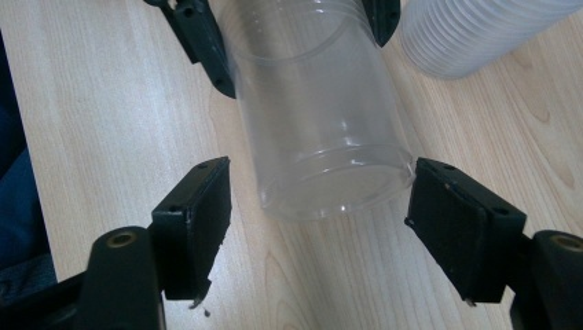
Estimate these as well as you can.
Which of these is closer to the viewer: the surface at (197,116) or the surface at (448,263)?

the surface at (448,263)

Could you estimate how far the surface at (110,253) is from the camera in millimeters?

61 mm

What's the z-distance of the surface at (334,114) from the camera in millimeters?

103 mm

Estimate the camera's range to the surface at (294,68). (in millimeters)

103 mm

